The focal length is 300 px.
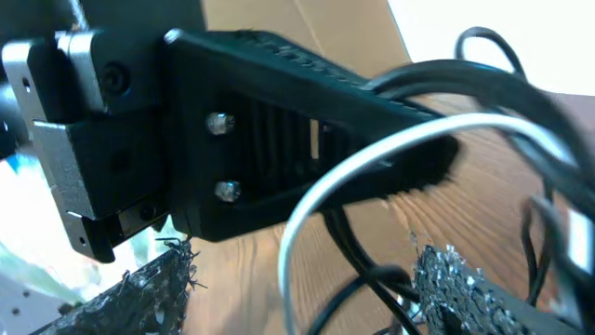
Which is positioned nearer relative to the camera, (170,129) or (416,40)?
(170,129)

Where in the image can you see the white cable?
[307, 205]

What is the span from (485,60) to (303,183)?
2.235 ft

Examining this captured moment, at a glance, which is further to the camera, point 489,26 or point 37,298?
point 489,26

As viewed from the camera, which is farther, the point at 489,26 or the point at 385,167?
the point at 489,26

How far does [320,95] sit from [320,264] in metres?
0.403

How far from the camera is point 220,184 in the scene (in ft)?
0.299

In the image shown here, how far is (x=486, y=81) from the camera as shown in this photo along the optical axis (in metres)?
0.071

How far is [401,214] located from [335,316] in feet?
0.579

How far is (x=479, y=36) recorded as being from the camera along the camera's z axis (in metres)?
0.586

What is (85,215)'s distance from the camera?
0.265 feet

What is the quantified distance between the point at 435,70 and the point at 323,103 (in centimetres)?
3.0

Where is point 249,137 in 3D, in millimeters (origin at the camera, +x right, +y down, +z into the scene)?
(-13, -8, 90)

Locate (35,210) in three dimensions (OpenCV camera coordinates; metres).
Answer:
(-0.709, 0.123, 0.818)

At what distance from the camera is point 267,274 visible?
0.487 metres

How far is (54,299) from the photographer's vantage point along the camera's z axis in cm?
32.2

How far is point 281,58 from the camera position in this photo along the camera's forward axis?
8.4 centimetres

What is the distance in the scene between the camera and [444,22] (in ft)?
2.149
